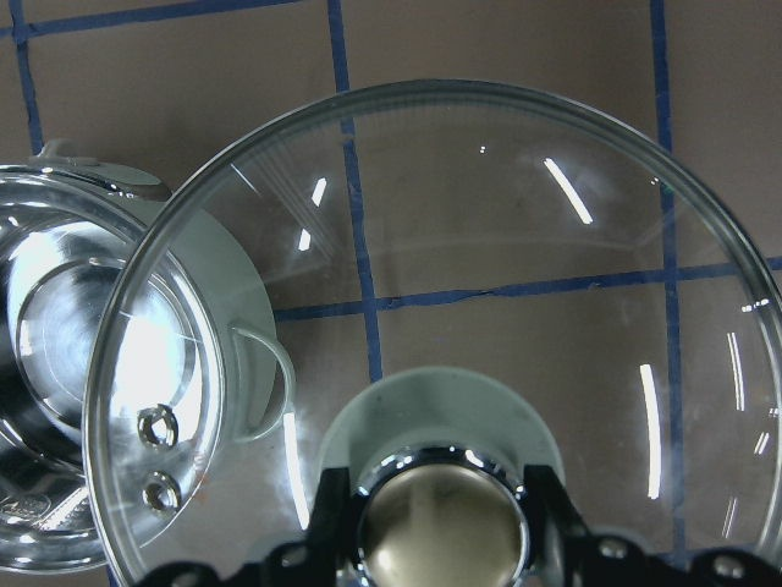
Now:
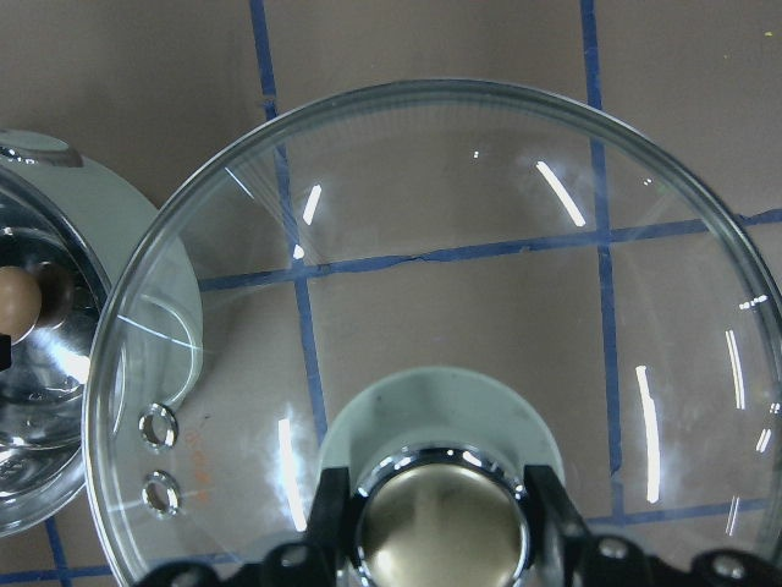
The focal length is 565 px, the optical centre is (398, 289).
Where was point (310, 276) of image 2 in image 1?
[381, 309]
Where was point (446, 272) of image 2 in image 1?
[515, 306]
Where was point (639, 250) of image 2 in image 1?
[706, 288]
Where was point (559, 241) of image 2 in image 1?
[626, 278]
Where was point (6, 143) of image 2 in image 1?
[105, 177]
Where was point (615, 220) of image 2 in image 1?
[683, 259]
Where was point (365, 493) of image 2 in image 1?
moved
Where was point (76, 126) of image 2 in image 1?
[155, 157]
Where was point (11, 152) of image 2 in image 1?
[113, 186]
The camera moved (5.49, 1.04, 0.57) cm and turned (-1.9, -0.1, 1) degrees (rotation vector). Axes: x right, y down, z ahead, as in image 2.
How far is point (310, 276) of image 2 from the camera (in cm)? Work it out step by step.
Same point in image 1: (381, 309)
Lens distortion: small
With the camera's turn undone = (381, 309) rotated by (1.9, 0.1, -1) degrees = (382, 291)
Shift in x = 382 - 310 = 72 px
Pixels from centre = 382 - 398 = -16 px
Depth = (focal length × move right - pixels from centre × move ahead) / shift = (565 × 5.49 - (-16) × 0.57) / 72 = (3101.85 - (-9.12)) / 72 = 3110.97 / 72 = 43.2 cm
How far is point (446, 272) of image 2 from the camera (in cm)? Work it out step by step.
Same point in image 1: (515, 306)
Lens distortion: small
With the camera's turn undone = (515, 306) rotated by (1.9, 0.1, -1) degrees = (516, 285)
Shift in x = 516 - 446 = 70 px
Pixels from centre = 516 - 398 = 118 px
Depth = (focal length × move right - pixels from centre × move ahead) / shift = (565 × 5.49 - 118 × 0.57) / 70 = (3101.85 - 67.26) / 70 = 3034.59 / 70 = 43.4 cm
